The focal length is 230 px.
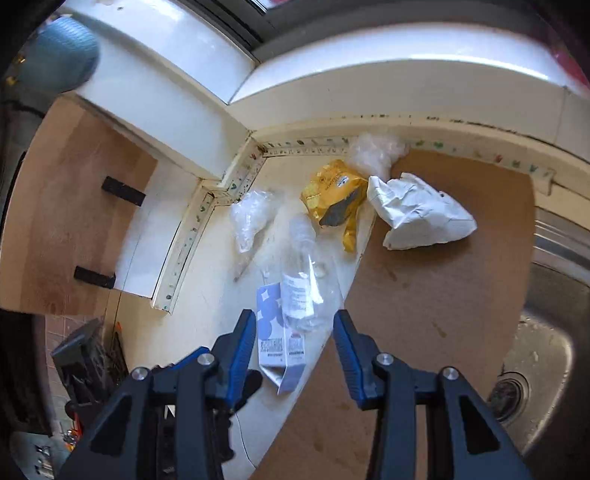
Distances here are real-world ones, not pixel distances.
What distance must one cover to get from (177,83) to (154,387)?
37.5cm

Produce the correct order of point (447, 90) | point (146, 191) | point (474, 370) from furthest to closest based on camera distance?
1. point (146, 191)
2. point (447, 90)
3. point (474, 370)

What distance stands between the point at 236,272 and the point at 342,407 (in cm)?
23.1

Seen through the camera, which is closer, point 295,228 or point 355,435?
point 355,435

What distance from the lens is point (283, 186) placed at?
33.2 centimetres

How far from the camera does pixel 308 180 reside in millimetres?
307

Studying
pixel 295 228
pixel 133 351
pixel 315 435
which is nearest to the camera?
pixel 315 435

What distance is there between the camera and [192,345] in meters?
0.331

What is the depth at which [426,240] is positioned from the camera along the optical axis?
166mm

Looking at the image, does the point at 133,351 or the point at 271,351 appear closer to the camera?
the point at 271,351

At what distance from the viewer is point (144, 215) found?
35.3 centimetres

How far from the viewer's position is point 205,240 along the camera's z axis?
40.8 centimetres

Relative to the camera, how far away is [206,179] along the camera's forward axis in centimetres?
41.1

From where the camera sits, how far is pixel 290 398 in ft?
0.676

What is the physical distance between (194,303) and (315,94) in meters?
0.370

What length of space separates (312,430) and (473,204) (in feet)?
0.881

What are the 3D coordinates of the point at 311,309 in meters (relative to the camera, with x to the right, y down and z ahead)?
(0.018, 0.073, 0.232)

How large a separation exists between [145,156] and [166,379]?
0.360 m

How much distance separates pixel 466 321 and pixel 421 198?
10.7cm

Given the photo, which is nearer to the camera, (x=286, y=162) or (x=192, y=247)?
(x=286, y=162)

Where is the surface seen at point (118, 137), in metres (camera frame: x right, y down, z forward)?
(-0.261, -0.158, 0.240)

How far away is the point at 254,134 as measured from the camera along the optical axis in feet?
1.205

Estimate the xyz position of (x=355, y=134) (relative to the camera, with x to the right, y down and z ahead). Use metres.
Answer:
(0.075, -0.133, 0.258)
